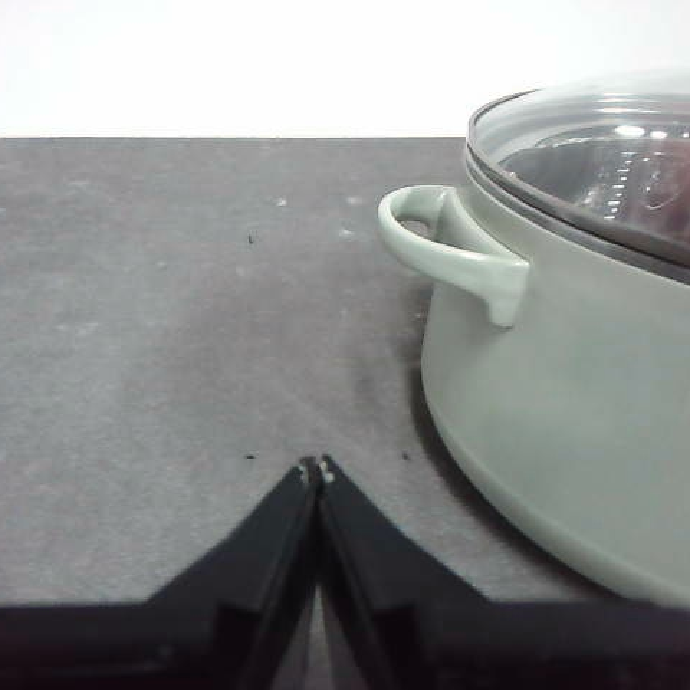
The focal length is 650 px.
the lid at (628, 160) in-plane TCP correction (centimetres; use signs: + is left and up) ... [-15.9, 4.3]
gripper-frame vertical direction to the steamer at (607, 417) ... down
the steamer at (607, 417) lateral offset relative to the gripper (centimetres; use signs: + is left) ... -9.2
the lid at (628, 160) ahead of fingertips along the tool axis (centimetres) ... 23.0
